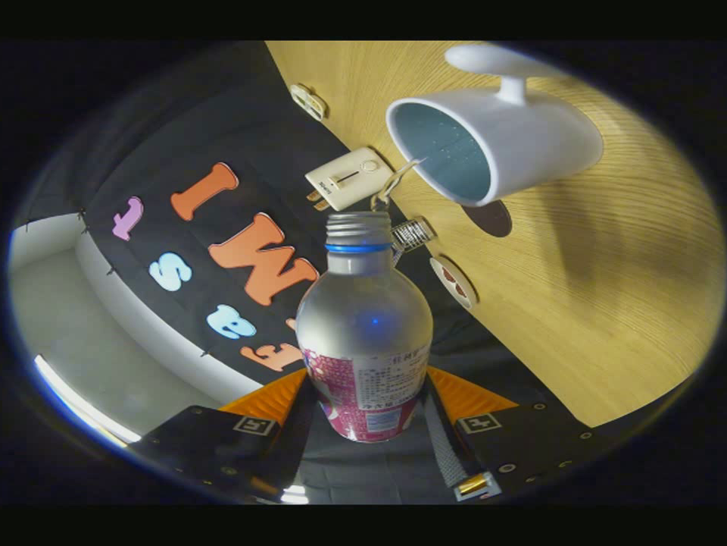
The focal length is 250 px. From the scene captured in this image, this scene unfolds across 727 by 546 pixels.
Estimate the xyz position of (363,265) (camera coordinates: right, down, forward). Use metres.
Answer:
(0.000, -0.003, 0.102)

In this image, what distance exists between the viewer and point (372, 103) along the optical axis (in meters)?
0.264

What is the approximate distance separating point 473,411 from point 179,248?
1086 mm

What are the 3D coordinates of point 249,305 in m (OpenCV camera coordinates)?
(-0.506, 0.164, 1.011)

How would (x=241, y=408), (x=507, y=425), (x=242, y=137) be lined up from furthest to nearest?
(x=242, y=137) → (x=241, y=408) → (x=507, y=425)

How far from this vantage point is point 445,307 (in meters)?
1.109

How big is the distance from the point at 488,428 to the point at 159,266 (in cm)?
119.7

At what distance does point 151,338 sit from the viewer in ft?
3.683

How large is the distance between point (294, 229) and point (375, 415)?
85.9 centimetres

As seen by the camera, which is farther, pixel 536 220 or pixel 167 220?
pixel 167 220

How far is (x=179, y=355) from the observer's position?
121.8 cm

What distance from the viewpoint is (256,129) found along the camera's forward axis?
0.660 metres

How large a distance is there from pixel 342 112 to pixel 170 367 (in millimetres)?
1987

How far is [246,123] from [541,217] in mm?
909

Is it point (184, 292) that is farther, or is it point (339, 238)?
point (184, 292)

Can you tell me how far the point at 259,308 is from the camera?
1026 mm

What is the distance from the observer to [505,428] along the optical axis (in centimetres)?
6.0

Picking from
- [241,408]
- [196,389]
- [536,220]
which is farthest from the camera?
[196,389]

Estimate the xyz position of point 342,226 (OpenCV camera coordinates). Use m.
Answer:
(-0.008, -0.022, 0.099)

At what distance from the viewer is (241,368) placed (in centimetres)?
121.4

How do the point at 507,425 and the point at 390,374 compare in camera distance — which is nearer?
the point at 507,425

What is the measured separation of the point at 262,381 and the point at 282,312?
0.654 metres

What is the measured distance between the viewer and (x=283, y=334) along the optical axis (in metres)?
1.131
